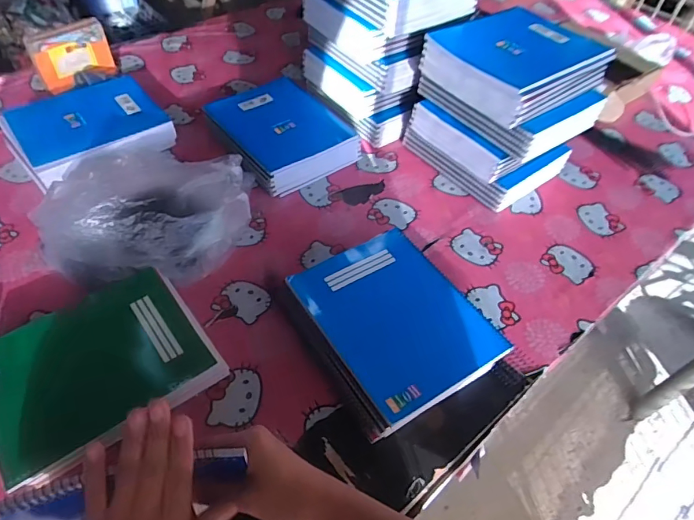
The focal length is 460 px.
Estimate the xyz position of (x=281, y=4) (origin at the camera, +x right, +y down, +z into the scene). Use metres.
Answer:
(-0.204, -0.789, 1.447)

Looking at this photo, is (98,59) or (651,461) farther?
(651,461)

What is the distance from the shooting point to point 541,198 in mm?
906

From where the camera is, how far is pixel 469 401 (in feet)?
2.05

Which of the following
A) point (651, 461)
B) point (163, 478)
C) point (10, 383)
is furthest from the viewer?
point (651, 461)

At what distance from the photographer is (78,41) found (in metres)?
1.02

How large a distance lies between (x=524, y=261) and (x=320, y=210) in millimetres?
372

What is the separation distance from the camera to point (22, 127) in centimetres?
84.8

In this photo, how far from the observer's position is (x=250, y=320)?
2.236 feet

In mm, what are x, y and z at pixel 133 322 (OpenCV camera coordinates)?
(-285, 84, 602)

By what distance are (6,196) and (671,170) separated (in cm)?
136.2

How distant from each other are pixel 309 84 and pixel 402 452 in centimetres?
80.9

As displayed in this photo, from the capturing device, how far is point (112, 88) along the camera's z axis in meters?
0.95

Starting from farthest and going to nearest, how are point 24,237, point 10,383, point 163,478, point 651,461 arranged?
point 651,461 > point 24,237 > point 10,383 > point 163,478

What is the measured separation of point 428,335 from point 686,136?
92.5 centimetres

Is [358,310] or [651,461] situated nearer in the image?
[358,310]

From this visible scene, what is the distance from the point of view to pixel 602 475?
4.903 feet

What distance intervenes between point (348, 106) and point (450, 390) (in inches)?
24.98

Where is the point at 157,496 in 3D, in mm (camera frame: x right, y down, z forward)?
(-143, 177, 333)

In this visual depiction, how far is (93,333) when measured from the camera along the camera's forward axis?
0.58m

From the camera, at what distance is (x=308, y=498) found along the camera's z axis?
1.210 feet

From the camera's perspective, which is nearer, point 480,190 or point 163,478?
point 163,478

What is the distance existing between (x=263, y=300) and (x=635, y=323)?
5.943 feet
